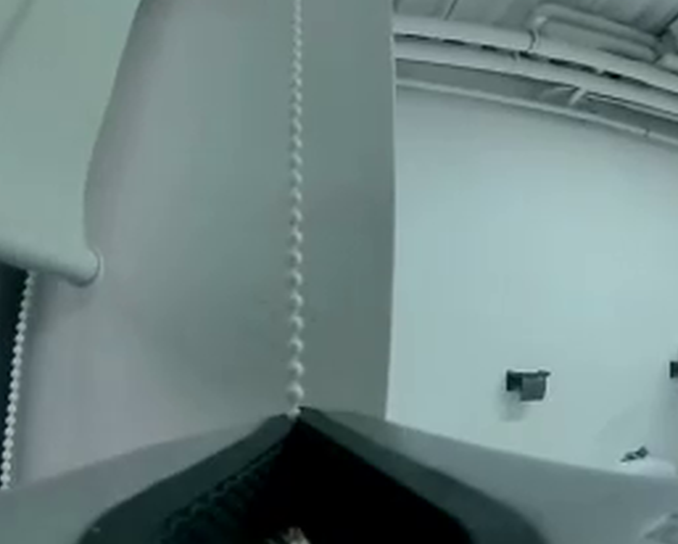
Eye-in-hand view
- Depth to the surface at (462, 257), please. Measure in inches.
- 73.1 in
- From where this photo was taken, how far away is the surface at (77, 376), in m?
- 0.207 m
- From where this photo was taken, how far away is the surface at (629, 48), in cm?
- 166.0 cm
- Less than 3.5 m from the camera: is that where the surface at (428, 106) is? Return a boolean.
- True
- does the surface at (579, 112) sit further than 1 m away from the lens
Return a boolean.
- True
